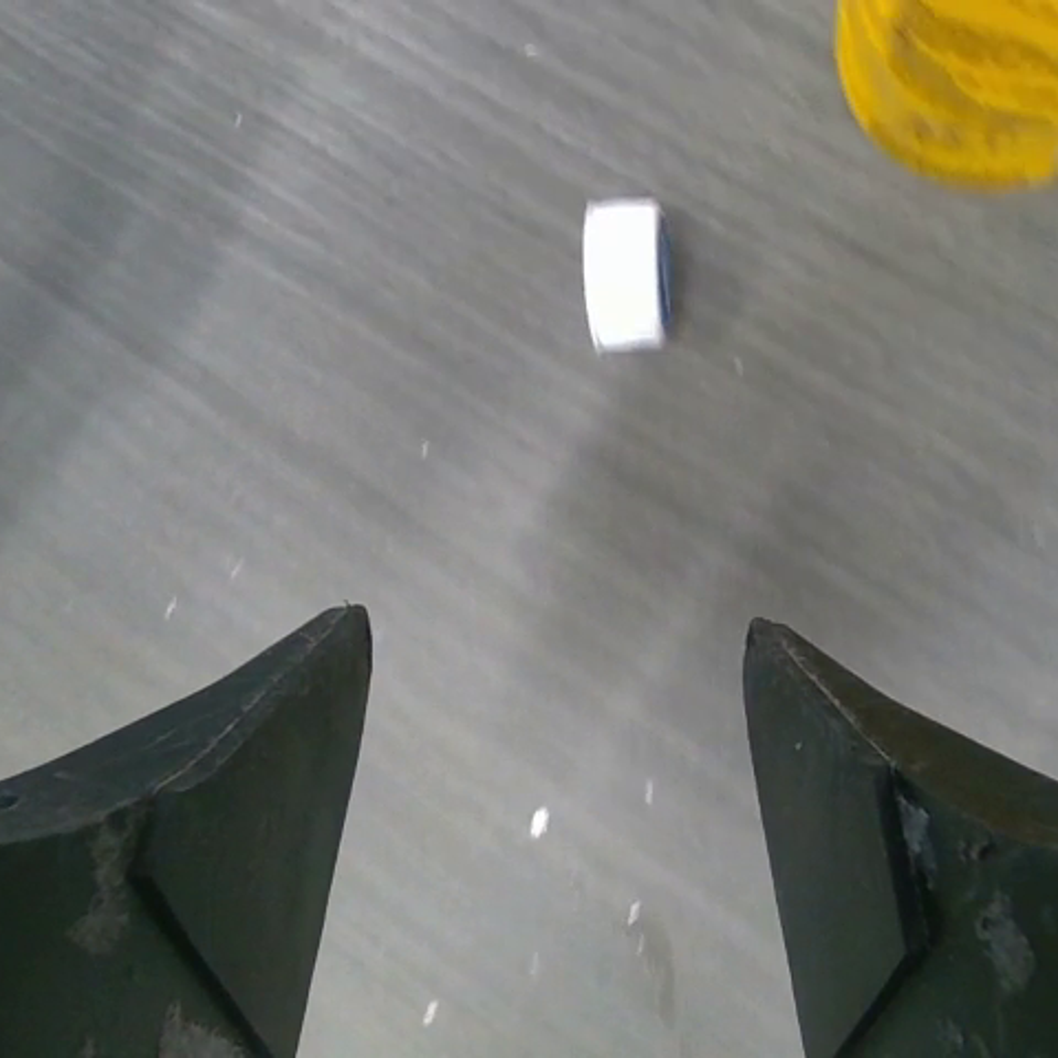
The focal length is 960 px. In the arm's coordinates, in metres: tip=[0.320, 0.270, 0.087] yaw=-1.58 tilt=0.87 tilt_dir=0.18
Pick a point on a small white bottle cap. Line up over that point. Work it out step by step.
Small white bottle cap: at (624, 232)
Going straight down, the gripper lands at: (631, 593)
Gap right in the picture ≈ 0.002 m
Gap up in the picture ≈ 0.078 m
Picture right, in the arm's axes = (cos(yaw), sin(yaw)) = (cos(-1.58), sin(-1.58)) = (-0.009, -1.000)
Picture up, in the arm's axes = (-sin(yaw), cos(yaw)) = (1.000, -0.009)
Move = gap right × picture right + gap up × picture up = 0.002 × (-0.009, -1.000) + 0.078 × (1.000, -0.009) = (0.078, -0.003) m
Goal = tip + move = (0.320, 0.270) + (0.078, -0.003) = (0.398, 0.267) m
Length of the move = √(0.078² + (-0.003)²) = 0.078 m
Lined up to begin with (within 0.02 m)? 0.078 ≥ 0.02, so no
